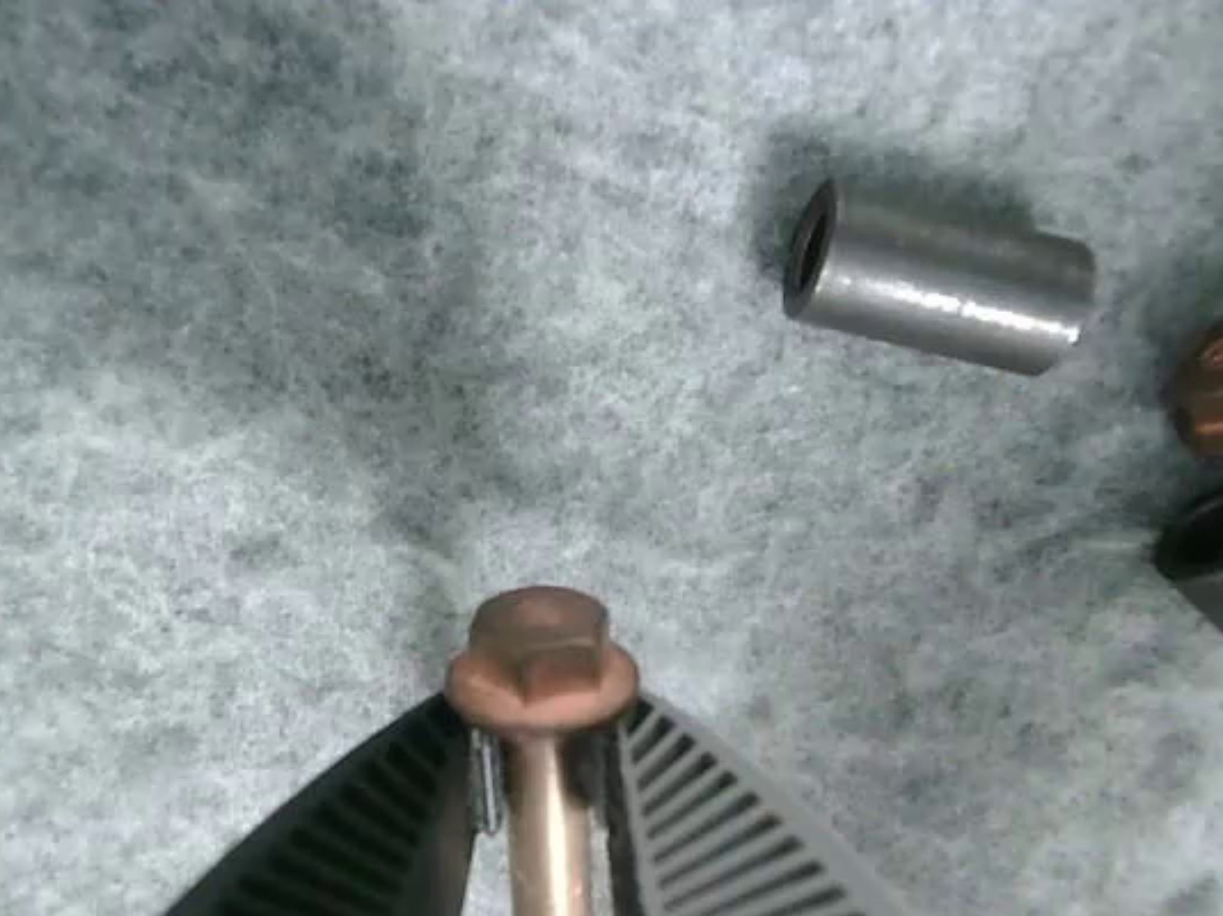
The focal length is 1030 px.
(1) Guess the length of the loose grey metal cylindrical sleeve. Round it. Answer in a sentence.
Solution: That's around 4 cm.
